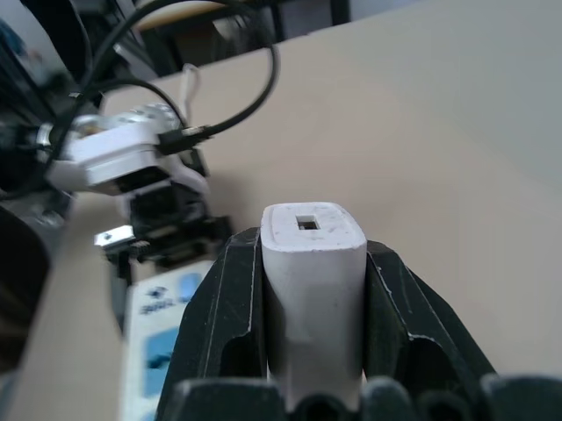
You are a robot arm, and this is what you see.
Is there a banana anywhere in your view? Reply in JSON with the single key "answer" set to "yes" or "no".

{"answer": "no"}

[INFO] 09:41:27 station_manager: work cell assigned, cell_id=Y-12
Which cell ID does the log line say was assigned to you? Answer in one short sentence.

The assigned cell ID is Y-12.

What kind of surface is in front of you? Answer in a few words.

A plain beige tabletop

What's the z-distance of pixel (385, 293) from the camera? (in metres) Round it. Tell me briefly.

The range from the camera to pixel (385, 293) is 0.07 m.

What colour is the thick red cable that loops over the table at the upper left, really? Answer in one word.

Black

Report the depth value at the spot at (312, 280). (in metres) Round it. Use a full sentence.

Along the camera's viewing axis, the spot at (312, 280) is 0.07 m out.

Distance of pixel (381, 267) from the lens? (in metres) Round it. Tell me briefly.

Pixel (381, 267) lies at roughly 0.07 m from the camera.

